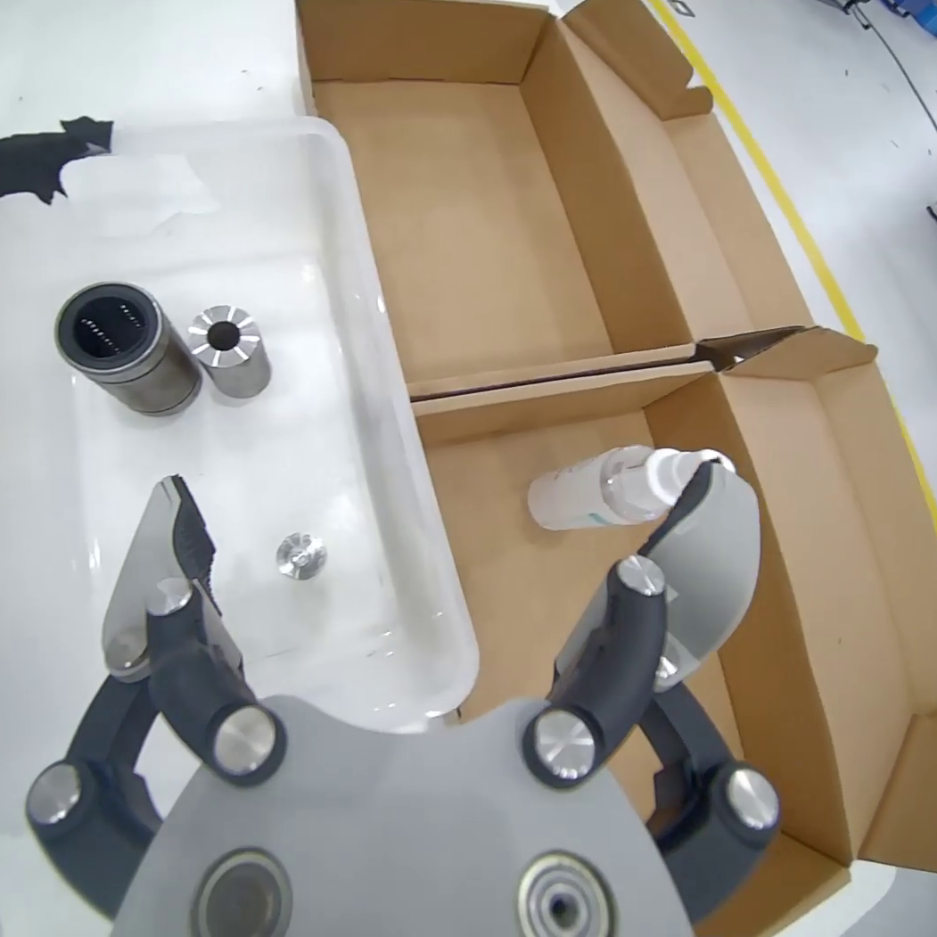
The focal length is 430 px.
Query: The silver slotted collet or the small white spray bottle, which one's closer?
A. the silver slotted collet B. the small white spray bottle
Result: B
Query: Any idea how wide the small silver disc is?
Result: 1.0 inches
Query: If you measured straight from the silver slotted collet near (229,348) to the small white spray bottle near (608,487) with a ruler, what would you get?
A. 12.8 inches B. 8.7 inches
Result: B
